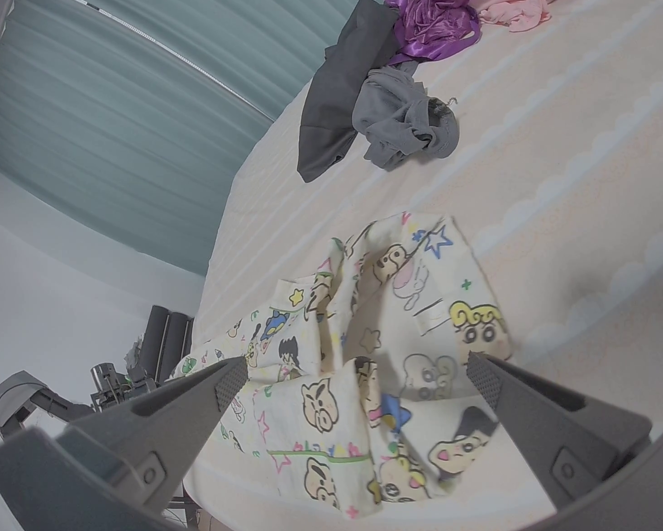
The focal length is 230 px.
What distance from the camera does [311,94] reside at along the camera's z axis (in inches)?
12.21

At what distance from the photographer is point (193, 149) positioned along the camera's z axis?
1359mm

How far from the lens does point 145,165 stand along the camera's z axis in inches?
53.30

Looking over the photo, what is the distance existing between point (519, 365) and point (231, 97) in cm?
164.4

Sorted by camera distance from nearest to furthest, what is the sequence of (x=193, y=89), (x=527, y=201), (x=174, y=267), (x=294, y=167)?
(x=527, y=201) < (x=294, y=167) < (x=193, y=89) < (x=174, y=267)

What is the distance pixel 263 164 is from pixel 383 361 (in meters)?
0.803

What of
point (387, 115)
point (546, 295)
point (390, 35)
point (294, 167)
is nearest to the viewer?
point (546, 295)

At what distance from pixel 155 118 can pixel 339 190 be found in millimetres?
1632

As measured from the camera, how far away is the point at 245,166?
111.1 cm

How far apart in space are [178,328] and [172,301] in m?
0.267

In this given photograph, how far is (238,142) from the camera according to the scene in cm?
138.6

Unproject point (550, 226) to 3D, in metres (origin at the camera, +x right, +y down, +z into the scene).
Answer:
(0.136, -0.021, 0.107)

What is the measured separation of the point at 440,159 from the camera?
19.6 cm

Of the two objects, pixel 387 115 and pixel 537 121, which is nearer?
pixel 537 121

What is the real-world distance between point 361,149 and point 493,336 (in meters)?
0.293

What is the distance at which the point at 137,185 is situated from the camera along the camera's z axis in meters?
1.445

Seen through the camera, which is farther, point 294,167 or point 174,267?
point 174,267

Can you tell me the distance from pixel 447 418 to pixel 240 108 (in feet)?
5.368

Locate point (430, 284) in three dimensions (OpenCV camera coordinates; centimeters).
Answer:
(7.3, 1.5, 16.6)

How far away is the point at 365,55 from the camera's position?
0.257 metres

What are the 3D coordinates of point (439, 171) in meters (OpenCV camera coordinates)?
(0.099, -0.086, 0.192)

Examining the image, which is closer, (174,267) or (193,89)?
(193,89)

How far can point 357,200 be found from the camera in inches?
10.82
